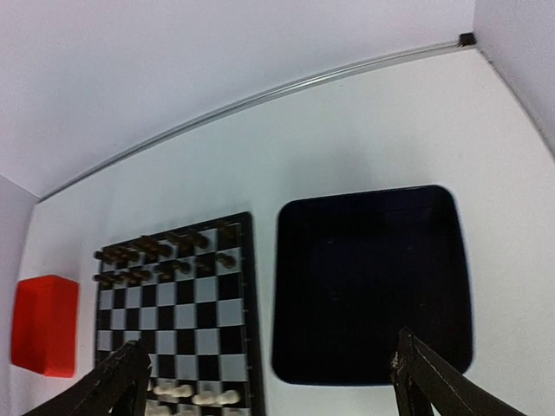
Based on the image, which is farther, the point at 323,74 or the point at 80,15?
the point at 323,74

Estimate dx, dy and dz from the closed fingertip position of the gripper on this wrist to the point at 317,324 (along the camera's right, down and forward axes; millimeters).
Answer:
(51, 73, 208)

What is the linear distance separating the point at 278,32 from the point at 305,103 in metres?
0.12

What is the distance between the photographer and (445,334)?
24.5 cm

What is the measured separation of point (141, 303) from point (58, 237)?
15.14 inches

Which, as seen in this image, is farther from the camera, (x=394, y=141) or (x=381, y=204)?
(x=394, y=141)

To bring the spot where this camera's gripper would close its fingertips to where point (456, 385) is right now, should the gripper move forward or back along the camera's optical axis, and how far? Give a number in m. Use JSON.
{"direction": "back", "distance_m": 0.035}

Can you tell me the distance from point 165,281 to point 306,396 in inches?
9.37

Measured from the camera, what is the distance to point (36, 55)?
0.35 m

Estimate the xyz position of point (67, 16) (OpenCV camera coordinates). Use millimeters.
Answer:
(-311, -292, 314)

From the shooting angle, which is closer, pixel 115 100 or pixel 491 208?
pixel 491 208

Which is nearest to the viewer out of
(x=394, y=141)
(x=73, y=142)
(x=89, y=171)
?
(x=394, y=141)

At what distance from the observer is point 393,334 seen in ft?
0.88

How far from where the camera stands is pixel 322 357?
0.929 feet

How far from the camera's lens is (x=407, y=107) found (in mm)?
372

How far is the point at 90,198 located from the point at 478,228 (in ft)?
2.32

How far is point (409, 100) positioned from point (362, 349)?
13.06 inches

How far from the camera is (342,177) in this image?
14.47 inches

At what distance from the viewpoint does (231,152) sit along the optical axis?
46.1 cm

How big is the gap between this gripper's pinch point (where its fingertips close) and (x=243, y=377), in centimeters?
24.2

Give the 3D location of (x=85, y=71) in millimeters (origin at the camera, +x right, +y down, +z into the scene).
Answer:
(-324, -238, 412)

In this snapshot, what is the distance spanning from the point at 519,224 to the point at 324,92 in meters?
0.34

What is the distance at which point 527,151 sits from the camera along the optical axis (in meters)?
0.28

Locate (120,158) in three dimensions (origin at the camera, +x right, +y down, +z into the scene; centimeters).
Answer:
(-34.2, -11.4, 61.3)

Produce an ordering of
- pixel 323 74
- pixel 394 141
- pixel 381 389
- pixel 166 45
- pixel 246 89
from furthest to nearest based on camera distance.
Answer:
pixel 246 89, pixel 323 74, pixel 166 45, pixel 394 141, pixel 381 389

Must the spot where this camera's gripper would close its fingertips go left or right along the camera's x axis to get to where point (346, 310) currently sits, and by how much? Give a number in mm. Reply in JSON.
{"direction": "right", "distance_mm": 80}

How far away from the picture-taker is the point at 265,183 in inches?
16.12
